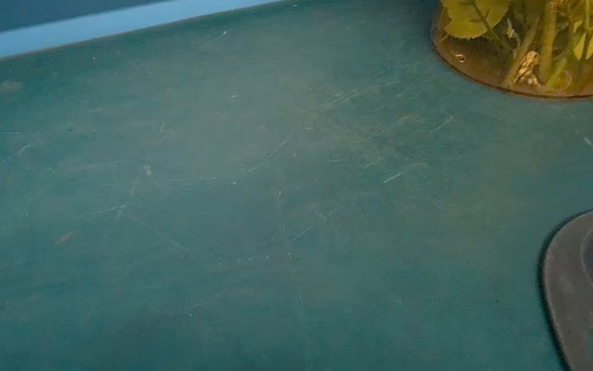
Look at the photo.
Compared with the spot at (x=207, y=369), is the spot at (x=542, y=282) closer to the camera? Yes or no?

No.

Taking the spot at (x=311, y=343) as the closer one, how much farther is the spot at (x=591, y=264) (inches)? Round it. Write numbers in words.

One inch.

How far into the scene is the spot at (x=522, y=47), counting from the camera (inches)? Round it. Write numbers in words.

Ten inches.

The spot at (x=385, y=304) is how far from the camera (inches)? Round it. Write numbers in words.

Seven inches.

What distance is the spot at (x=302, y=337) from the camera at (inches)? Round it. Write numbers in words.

Six inches.

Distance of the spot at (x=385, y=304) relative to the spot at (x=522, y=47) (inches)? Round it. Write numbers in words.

Seven inches.

